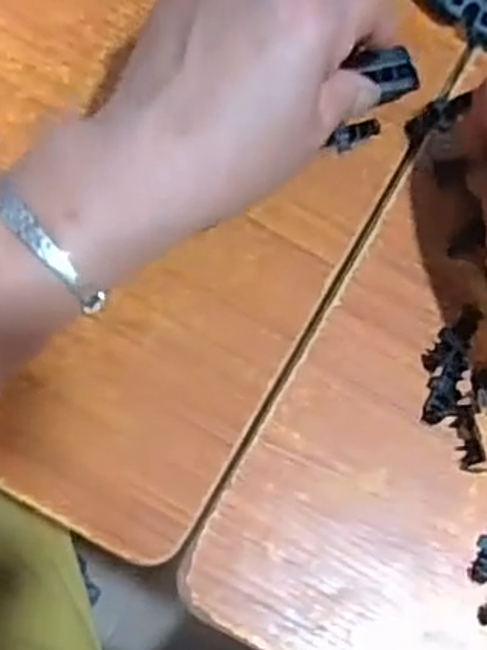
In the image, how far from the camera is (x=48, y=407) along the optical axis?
1.277 feet

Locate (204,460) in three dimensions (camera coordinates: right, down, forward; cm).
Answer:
(-1.7, 6.0, 38.5)

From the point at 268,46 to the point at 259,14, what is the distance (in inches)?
0.55

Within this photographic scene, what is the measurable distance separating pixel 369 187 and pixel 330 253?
0.121ft

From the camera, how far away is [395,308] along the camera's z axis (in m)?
0.408

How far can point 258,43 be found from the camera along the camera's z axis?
0.328m

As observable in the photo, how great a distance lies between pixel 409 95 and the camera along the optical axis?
435 millimetres

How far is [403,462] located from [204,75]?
0.177 meters

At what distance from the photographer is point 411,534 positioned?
381 millimetres

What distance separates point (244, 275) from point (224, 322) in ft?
0.079

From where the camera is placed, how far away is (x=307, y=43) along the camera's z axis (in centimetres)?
33.2

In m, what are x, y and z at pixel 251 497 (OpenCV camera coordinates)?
(0.004, 0.075, 0.380)

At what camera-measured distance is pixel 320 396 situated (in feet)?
1.288

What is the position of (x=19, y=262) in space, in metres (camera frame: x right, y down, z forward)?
(-0.076, -0.019, 0.313)

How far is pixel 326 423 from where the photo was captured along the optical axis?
390 millimetres

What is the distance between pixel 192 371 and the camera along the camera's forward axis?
396 millimetres
